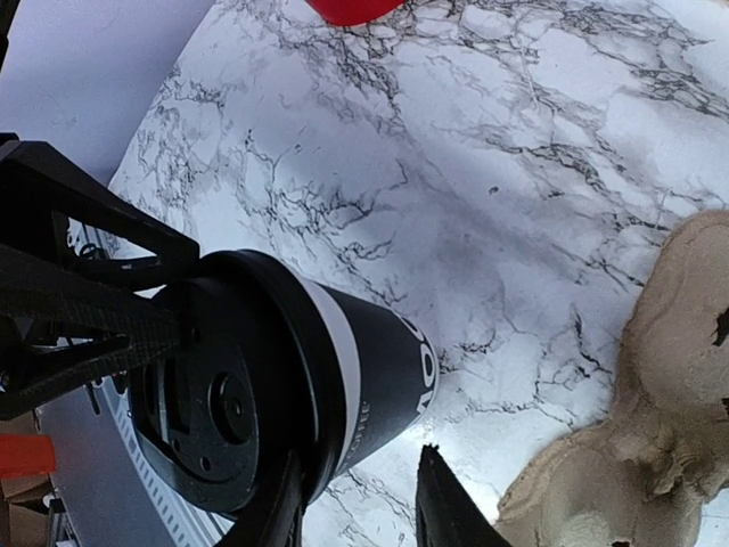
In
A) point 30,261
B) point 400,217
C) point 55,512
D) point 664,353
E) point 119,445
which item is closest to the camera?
point 30,261

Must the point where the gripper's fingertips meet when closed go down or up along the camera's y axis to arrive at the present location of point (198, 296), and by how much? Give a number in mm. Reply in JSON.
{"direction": "up", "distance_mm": 44}

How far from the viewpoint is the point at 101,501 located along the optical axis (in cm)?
38.8

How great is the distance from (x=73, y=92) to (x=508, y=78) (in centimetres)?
52.4

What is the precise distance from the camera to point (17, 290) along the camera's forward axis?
0.231ft

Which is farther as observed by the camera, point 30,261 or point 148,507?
point 148,507

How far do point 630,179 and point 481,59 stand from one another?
11.1cm

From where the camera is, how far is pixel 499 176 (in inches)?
7.42

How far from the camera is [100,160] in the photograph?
0.48 metres

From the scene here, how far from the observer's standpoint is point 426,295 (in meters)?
0.20

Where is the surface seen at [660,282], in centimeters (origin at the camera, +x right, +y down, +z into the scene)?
(12.8, 0.5, 13.1)

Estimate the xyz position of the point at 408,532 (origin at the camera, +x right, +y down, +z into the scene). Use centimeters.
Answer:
(2.9, 14.4, 18.1)

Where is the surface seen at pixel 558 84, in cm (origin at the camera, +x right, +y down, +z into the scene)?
(10.9, -9.9, 17.5)

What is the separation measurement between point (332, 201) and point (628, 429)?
204 mm

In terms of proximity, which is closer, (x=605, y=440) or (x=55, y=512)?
(x=605, y=440)

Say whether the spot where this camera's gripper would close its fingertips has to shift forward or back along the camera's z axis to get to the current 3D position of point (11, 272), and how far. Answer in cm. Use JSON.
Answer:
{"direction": "back", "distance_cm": 2.2}

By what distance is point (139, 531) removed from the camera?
1.077 feet

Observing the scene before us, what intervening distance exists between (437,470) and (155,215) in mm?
384

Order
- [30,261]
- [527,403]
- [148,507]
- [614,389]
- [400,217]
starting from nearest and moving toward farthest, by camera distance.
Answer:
[30,261]
[614,389]
[527,403]
[400,217]
[148,507]

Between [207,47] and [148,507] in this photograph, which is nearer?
[148,507]

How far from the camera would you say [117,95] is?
43.4cm

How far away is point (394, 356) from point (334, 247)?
0.11 m

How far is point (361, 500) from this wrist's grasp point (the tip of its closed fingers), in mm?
133

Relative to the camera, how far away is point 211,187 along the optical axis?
1.053ft

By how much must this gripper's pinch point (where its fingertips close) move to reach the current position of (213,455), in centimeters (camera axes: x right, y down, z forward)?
(-4.1, 0.0, 0.4)

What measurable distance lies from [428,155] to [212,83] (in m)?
0.27

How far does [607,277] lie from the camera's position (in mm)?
153
